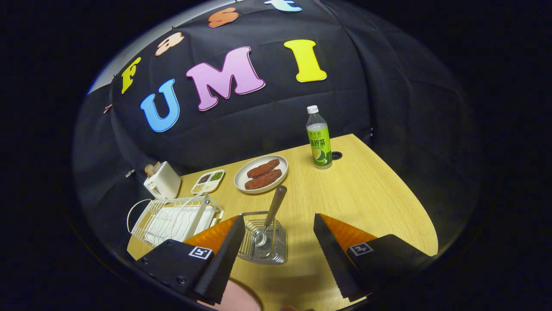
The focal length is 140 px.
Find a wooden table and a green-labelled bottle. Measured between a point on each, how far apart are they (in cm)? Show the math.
Wooden table: at (366, 203), depth: about 26.4 cm
Green-labelled bottle: at (319, 138), depth: about 36.6 cm
Offset in the image plane: about 20.1 cm
Depth offset = 36.6 - 26.4 = 10.2 cm
Straight-line distance = sqrt(offset in the image plane^2 + depth offset^2) = sqrt(20.1^2 + 10.2^2) = 22.5 cm
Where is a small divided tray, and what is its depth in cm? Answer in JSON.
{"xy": [208, 181], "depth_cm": 56.1}
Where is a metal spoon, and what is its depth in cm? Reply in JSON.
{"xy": [274, 206], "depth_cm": 17.9}
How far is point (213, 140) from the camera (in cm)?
68.5
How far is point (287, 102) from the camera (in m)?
0.617
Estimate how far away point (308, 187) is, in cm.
38.0
